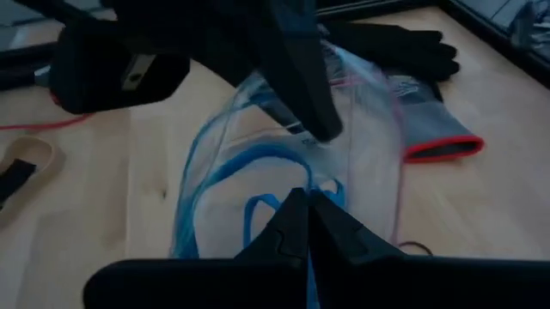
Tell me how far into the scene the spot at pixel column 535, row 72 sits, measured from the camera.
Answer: approximately 36.3cm
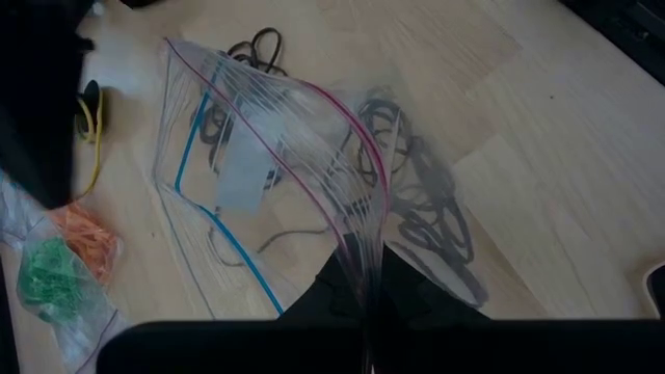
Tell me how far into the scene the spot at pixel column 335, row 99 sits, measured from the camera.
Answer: approximately 26.8cm
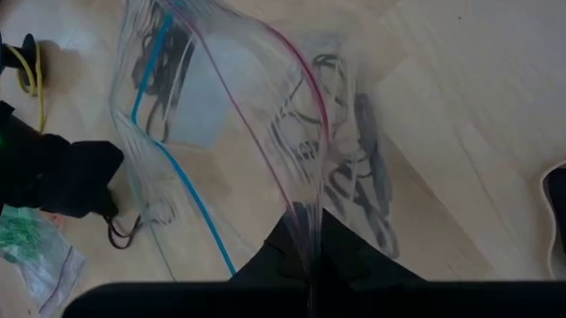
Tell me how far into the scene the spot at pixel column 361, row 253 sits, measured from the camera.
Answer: approximately 6.9cm
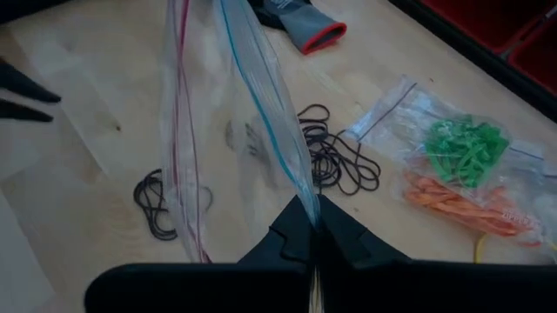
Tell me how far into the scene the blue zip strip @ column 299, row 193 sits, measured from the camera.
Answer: approximately 10.0cm
